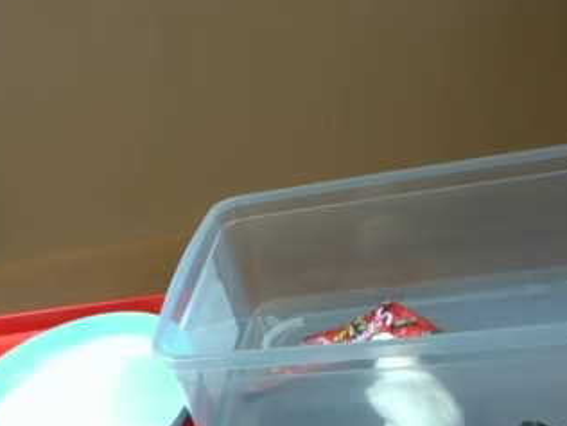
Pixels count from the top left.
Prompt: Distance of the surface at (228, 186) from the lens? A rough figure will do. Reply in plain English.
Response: The surface at (228, 186) is at a depth of 62 centimeters.

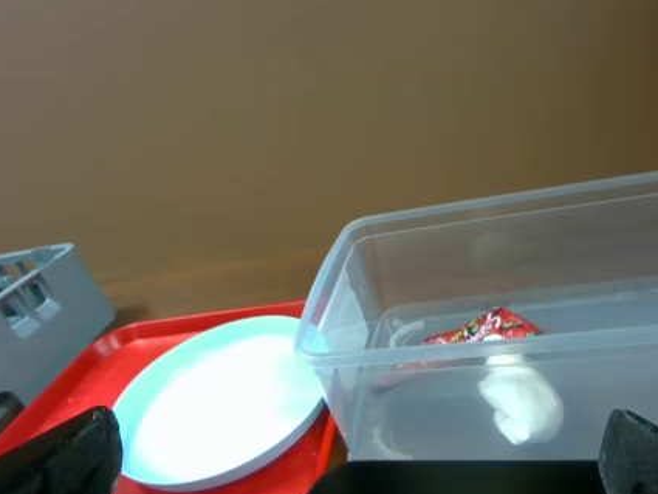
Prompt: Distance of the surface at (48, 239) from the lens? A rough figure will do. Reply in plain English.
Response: The surface at (48, 239) is at a depth of 73 centimeters.

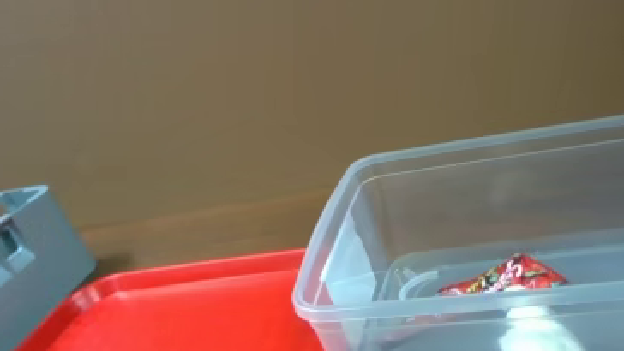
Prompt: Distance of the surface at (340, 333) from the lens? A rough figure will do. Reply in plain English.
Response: The surface at (340, 333) is at a depth of 26 centimeters.

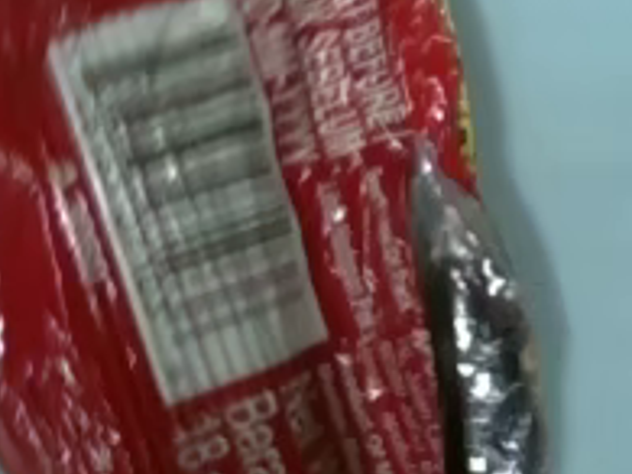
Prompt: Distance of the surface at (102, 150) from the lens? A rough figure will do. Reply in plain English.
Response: The surface at (102, 150) is at a depth of 9 centimeters.

